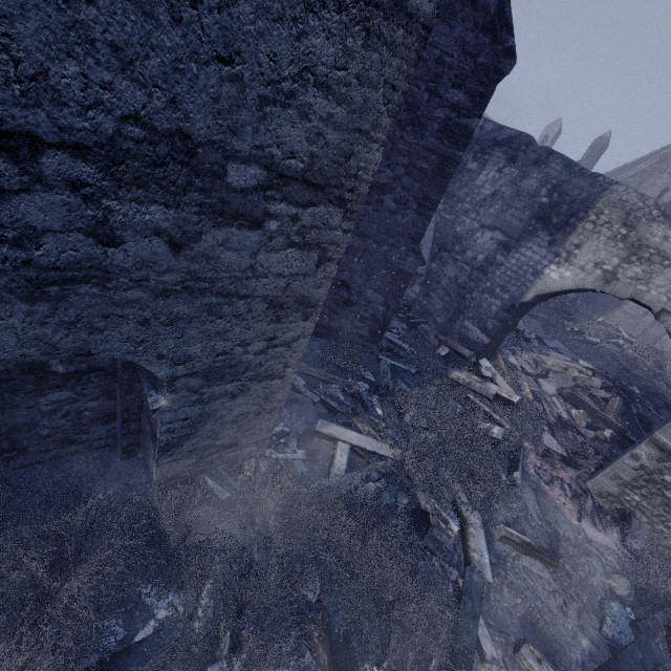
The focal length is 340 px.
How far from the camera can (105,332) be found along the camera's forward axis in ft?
6.30

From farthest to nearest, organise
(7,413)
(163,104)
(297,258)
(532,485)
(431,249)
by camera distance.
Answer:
(431,249)
(532,485)
(7,413)
(297,258)
(163,104)

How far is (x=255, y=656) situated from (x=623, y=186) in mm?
7924

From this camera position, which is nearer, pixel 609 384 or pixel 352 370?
pixel 352 370

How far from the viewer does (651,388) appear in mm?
10320

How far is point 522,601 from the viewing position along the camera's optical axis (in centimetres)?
384

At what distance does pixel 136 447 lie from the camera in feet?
11.4

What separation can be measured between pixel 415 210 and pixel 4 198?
16.4 feet

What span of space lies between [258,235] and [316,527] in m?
2.84

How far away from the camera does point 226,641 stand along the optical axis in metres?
2.56

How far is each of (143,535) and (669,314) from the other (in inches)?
284

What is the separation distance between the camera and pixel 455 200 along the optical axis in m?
7.64

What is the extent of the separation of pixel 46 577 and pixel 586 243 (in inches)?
311

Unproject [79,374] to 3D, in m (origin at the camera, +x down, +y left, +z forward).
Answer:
(0.33, 2.16, 2.83)

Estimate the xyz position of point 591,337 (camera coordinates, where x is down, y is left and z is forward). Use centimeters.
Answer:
(6, -1054, 1379)

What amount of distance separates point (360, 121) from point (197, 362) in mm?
1928

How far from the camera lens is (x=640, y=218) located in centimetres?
524

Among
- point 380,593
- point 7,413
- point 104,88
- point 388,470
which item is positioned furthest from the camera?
point 388,470

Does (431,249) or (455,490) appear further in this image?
(431,249)

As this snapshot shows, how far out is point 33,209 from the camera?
1401 mm

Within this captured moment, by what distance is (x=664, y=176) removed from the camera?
1959 centimetres

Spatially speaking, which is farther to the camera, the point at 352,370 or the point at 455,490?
the point at 352,370

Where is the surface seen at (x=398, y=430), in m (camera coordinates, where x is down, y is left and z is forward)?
(1.43, -0.96, 5.07)
